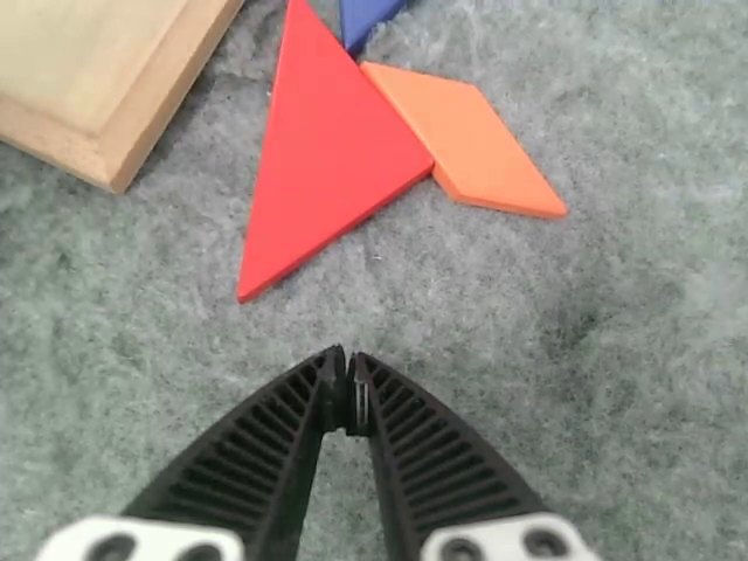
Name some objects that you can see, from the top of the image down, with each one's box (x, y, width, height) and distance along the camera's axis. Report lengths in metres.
1. red triangle block: [237, 0, 197, 303], 0.149 m
2. wooden tray: [0, 0, 242, 193], 0.148 m
3. orange parallelogram block: [361, 62, 206, 157], 0.158 m

